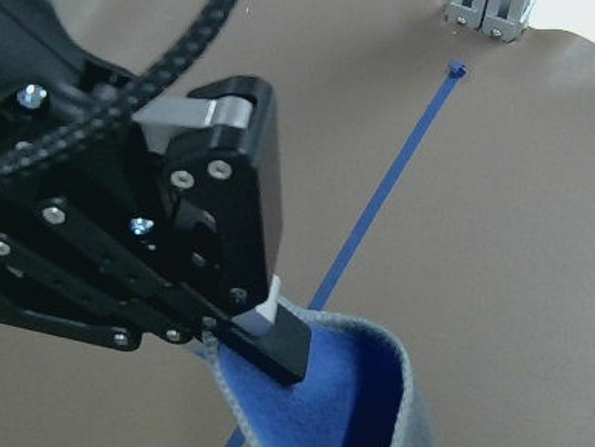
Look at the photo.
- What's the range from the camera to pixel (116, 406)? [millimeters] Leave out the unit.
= 496
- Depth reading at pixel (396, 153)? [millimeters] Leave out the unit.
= 594
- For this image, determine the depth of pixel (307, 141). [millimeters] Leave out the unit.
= 605
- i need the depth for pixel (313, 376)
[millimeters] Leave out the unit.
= 230
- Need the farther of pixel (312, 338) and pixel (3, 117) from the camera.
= pixel (312, 338)
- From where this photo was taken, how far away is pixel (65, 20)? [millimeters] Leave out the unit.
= 690
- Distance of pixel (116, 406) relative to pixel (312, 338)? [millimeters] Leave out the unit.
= 302
